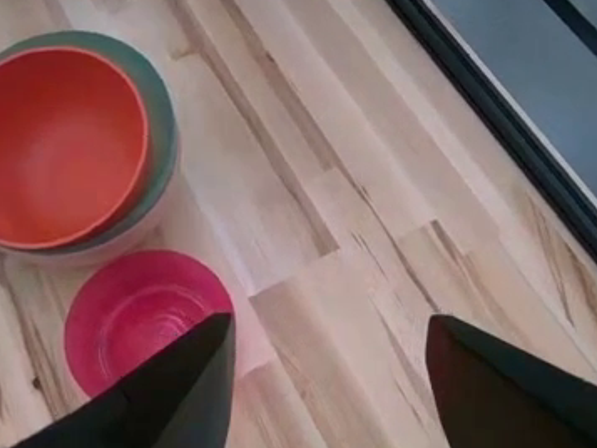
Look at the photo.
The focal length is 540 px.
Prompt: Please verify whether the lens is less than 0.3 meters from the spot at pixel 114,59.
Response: no

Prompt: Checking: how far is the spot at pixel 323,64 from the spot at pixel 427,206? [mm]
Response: roughly 176 millimeters

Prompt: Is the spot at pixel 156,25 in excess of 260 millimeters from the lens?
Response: yes

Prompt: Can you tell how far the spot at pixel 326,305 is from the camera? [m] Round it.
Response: The spot at pixel 326,305 sits about 0.43 meters away.

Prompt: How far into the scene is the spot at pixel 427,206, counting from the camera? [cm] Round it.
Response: Depth: 47 centimeters.

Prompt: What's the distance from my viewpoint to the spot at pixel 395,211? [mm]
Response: Looks like 471 millimeters.

